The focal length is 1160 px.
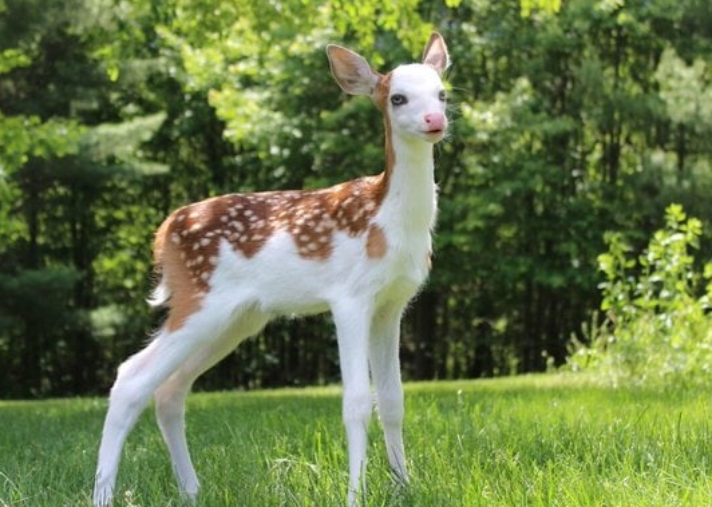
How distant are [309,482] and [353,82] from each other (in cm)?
137

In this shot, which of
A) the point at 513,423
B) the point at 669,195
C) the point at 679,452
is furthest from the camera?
the point at 669,195

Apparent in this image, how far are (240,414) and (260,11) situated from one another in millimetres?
4354

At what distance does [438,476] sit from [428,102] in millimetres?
1235

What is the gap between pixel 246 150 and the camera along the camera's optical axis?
23.1 metres

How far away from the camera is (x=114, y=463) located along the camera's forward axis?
3.93m

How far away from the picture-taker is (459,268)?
20.1 m

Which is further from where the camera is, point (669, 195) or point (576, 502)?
point (669, 195)

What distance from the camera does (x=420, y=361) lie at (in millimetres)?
21021

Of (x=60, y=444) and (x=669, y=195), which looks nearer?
(x=60, y=444)

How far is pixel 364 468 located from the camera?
12.0 ft

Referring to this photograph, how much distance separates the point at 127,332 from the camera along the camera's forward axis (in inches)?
866

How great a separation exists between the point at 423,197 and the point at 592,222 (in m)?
16.3

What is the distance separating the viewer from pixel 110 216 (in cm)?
2340

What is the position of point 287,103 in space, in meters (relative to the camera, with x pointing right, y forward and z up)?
(-1.17, 19.61, 2.54)

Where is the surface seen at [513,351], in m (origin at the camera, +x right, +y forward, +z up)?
(3.18, 23.38, -1.97)

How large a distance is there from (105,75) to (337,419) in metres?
13.7

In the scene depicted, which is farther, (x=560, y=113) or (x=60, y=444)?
(x=560, y=113)

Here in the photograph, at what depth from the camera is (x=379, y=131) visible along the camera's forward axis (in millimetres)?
19569

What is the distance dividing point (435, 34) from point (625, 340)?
19.1 ft

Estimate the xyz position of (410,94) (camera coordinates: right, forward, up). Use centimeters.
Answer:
(18, 376, 52)

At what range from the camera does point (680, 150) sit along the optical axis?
19181 millimetres

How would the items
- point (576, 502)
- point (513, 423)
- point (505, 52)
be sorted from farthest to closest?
point (505, 52) → point (513, 423) → point (576, 502)
